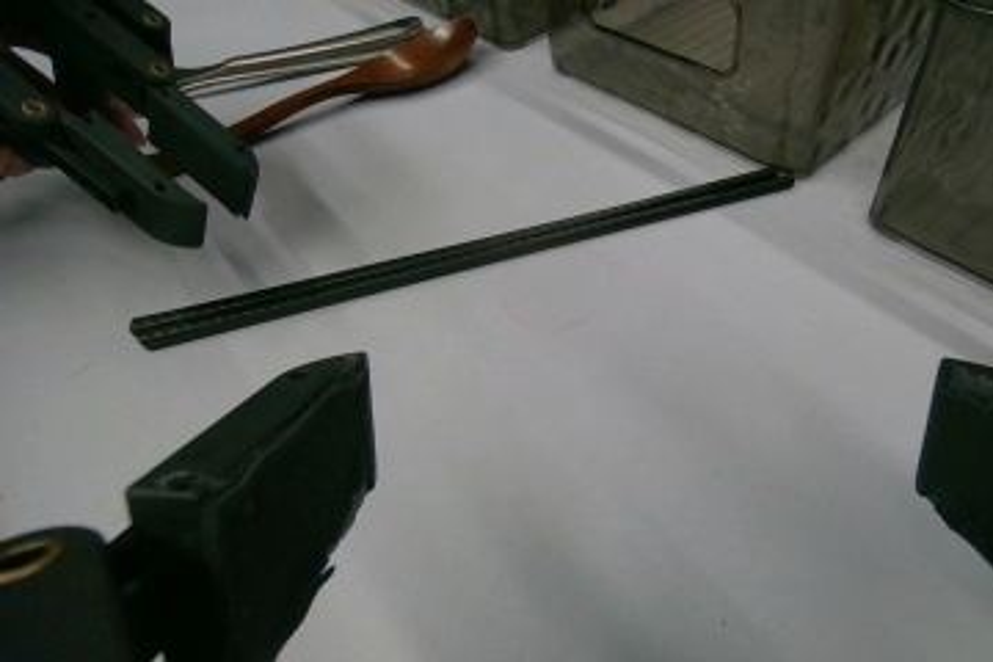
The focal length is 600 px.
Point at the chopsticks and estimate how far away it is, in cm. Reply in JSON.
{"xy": [456, 260], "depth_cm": 21.9}
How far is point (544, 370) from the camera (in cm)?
18.6
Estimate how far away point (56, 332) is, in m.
0.217
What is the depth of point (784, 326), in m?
0.187
